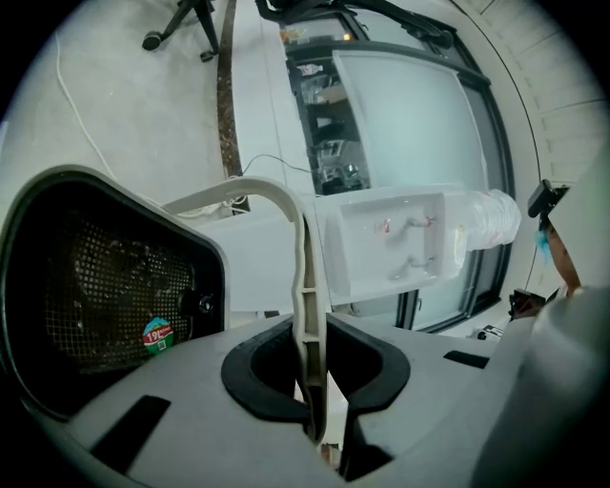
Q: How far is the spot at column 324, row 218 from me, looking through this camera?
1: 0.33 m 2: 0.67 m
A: 1: 0.33 m
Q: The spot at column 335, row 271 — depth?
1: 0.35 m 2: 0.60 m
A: 1: 0.35 m
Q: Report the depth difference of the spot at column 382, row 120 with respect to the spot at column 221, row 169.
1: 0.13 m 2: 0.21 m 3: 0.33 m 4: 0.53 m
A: 2: 0.21 m
